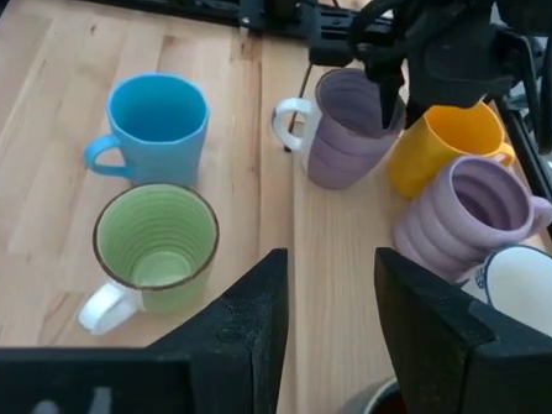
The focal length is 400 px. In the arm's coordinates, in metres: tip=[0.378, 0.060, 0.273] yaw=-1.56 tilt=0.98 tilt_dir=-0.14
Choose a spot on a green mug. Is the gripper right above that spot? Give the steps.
Green mug: pixel (157, 224)
Going straight down, the gripper lands at: (236, 402)
Offset right in the picture ~ -0.086 m
Offset up in the picture ~ 0.127 m
Picture right, in the arm's axes = (cos(yaw), sin(yaw)) = (cos(-1.56), sin(-1.56)) = (0.011, -1.000)
Picture up, in the arm's axes = (-sin(yaw), cos(yaw)) = (1.000, 0.011)
Move = offset right * picture right + offset up * picture up = -0.086 * (0.011, -1.000) + 0.127 * (1.000, 0.011) = (0.126, 0.087) m
Target = tip + move = (0.378, 0.060) + (0.126, 0.087) = (0.504, 0.147) m
Length of the move = sqrt(0.126**2 + 0.087**2) = 0.153 m
Lined up (within 0.02 m)? 0.153 >= 0.02, so no
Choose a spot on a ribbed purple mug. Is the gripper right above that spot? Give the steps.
Ribbed purple mug: pixel (472, 224)
Going straight down, the gripper lands at: (236, 402)
Offset right in the picture ~ 0.160 m
Offset up in the picture ~ 0.113 m
Picture right, in the arm's axes = (cos(yaw), sin(yaw)) = (cos(-1.56), sin(-1.56)) = (0.011, -1.000)
Picture up, in the arm's axes = (-sin(yaw), cos(yaw)) = (1.000, 0.011)
Move = offset right * picture right + offset up * picture up = 0.160 * (0.011, -1.000) + 0.113 * (1.000, 0.011) = (0.115, -0.159) m
Target = tip + move = (0.378, 0.060) + (0.115, -0.159) = (0.493, -0.099) m
Length of the move = sqrt(0.115**2 + (-0.159)**2) = 0.196 m
Lined up (within 0.02 m)? 0.196 >= 0.02, so no
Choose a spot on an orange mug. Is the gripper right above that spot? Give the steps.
Orange mug: pixel (469, 131)
Going straight down, the gripper lands at: (236, 402)
Offset right in the picture ~ 0.204 m
Offset up in the picture ~ 0.240 m
Picture right, in the arm's axes = (cos(yaw), sin(yaw)) = (cos(-1.56), sin(-1.56)) = (0.011, -1.000)
Picture up, in the arm's axes = (-sin(yaw), cos(yaw)) = (1.000, 0.011)
Move = offset right * picture right + offset up * picture up = 0.204 * (0.011, -1.000) + 0.240 * (1.000, 0.011) = (0.242, -0.201) m
Target = tip + move = (0.378, 0.060) + (0.242, -0.201) = (0.620, -0.141) m
Length of the move = sqrt(0.242**2 + (-0.201)**2) = 0.315 m
Lined up (within 0.02 m)? 0.315 >= 0.02, so no
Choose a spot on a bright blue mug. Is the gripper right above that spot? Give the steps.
Bright blue mug: pixel (157, 106)
Going straight down, the gripper lands at: (236, 402)
Offset right in the picture ~ -0.111 m
Offset up in the picture ~ 0.254 m
Picture right, in the arm's axes = (cos(yaw), sin(yaw)) = (cos(-1.56), sin(-1.56)) = (0.011, -1.000)
Picture up, in the arm's axes = (-sin(yaw), cos(yaw)) = (1.000, 0.011)
Move = offset right * picture right + offset up * picture up = -0.111 * (0.011, -1.000) + 0.254 * (1.000, 0.011) = (0.253, 0.114) m
Target = tip + move = (0.378, 0.060) + (0.253, 0.114) = (0.631, 0.174) m
Length of the move = sqrt(0.253**2 + 0.114**2) = 0.277 m
Lined up (within 0.02 m)? 0.277 >= 0.02, so no
